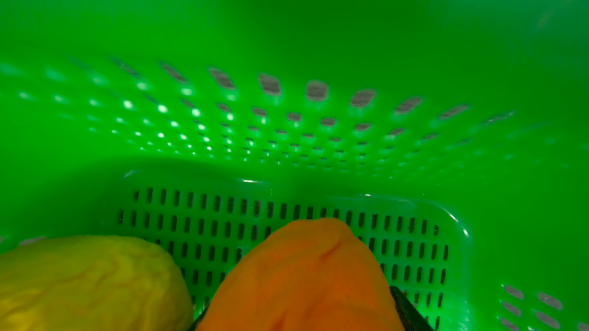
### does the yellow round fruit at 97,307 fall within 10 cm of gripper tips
Yes

